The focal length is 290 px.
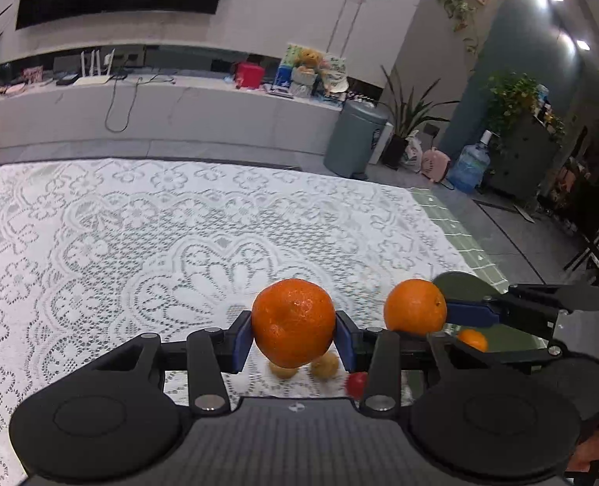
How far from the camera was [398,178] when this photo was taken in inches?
73.38

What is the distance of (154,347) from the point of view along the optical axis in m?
0.08

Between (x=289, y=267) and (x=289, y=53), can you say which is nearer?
(x=289, y=267)

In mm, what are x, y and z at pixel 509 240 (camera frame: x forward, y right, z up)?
(1841, 1645, 29)

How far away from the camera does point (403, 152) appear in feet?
6.24

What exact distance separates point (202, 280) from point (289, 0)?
1.66 meters

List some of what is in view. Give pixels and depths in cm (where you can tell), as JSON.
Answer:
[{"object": "lace tablecloth", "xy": [138, 230]}, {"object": "small red fruit", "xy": [356, 384], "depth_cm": 24.3}]

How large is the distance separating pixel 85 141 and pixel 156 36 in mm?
685

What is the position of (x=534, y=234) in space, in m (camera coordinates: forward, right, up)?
(2.234, 2.387, 0.100)

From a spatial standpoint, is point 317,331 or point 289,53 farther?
point 289,53

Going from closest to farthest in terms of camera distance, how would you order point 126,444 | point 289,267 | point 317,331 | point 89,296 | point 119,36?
point 126,444 → point 317,331 → point 89,296 → point 289,267 → point 119,36

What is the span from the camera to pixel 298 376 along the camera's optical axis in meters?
0.25

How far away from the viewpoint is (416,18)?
1.41 m

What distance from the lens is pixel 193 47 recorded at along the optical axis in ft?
4.25

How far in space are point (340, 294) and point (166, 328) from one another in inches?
8.05

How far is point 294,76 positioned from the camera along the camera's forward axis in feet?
4.89

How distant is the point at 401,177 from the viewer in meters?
1.90

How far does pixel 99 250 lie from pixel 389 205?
51.2 centimetres
